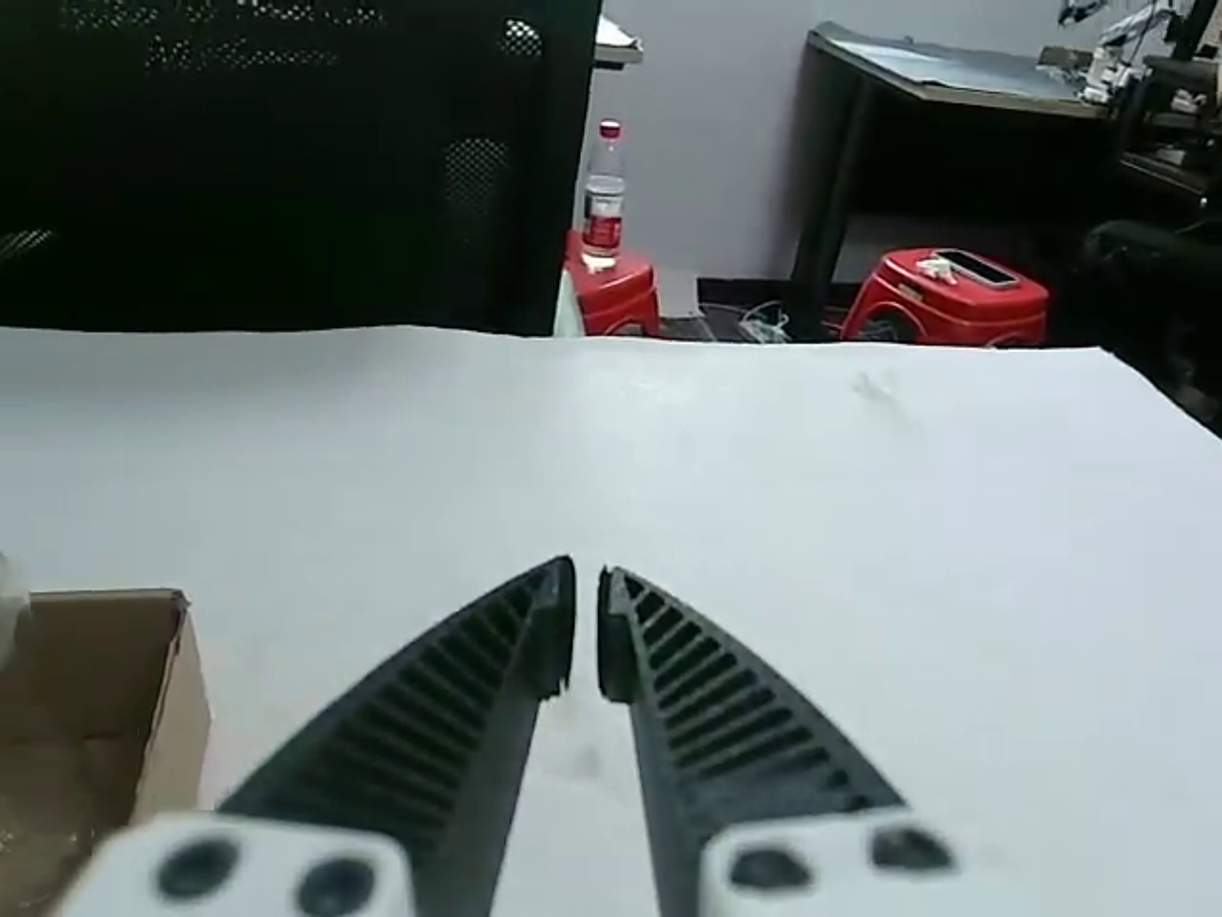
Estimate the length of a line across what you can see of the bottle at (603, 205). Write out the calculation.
Real size ≈ 21.9 cm
Endpoints: (601, 268), (608, 121)
Size in the image = sqrt((608 - 601)^2 + (268 - 121)^2) = 147 px
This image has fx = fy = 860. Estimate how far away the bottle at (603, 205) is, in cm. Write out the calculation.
Depth = focal length * real size / size in the image = 860 * 21.9 / 147 = 128.1 cm
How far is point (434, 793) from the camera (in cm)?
8.2
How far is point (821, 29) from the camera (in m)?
1.978
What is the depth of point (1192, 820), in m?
0.264
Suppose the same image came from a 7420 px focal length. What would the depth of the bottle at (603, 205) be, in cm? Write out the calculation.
Depth = focal length * real size / size in the image = 7420 * 21.9 / 147 = 1105.4 cm
